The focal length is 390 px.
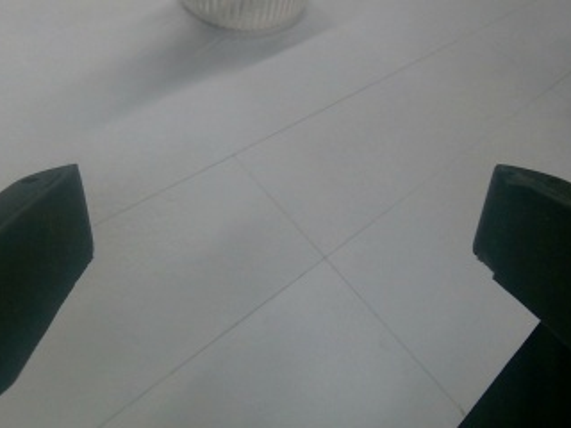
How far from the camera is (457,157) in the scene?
0.994 ft

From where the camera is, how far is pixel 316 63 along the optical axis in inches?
13.00

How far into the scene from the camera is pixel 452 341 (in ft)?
0.73

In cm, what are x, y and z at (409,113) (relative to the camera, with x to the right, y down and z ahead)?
(9.9, -8.1, 31.9)

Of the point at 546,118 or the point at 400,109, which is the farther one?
the point at 546,118

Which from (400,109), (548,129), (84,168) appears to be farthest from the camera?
(548,129)

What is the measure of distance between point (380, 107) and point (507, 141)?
0.351 feet

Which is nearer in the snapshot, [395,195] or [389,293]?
[389,293]

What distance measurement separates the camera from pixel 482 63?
380 millimetres

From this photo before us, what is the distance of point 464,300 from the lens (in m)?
0.24

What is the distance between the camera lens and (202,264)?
8.41 inches

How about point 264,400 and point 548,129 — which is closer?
point 264,400

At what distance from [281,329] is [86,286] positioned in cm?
10.4

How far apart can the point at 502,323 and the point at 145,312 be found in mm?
204

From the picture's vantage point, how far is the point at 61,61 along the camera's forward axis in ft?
0.90

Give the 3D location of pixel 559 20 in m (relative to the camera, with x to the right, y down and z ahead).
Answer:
(0.308, -0.219, 0.457)

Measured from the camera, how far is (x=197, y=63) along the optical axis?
0.30 meters

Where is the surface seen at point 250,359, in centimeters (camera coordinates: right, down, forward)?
(-1.8, 7.3, 19.3)

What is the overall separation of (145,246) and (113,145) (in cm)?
7.8

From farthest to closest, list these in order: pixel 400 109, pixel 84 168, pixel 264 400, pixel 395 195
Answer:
pixel 400 109 > pixel 395 195 > pixel 84 168 > pixel 264 400

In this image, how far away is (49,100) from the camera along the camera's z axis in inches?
9.91

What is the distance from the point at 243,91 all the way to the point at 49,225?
244 millimetres

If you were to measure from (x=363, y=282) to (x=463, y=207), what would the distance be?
10.2 cm
